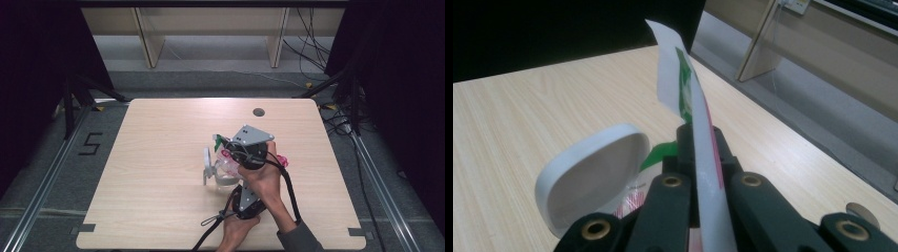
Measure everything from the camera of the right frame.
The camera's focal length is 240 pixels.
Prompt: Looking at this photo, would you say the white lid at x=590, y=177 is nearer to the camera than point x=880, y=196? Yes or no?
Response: Yes

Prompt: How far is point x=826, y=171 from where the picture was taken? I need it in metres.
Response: Approx. 0.426 m

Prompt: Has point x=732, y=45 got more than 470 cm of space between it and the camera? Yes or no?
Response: No

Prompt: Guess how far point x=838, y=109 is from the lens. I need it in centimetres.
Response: Approx. 193.3 cm

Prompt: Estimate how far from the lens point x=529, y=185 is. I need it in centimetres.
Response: Approx. 28.8 cm

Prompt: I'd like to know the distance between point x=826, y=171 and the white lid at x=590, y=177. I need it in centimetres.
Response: Approx. 43.3 cm

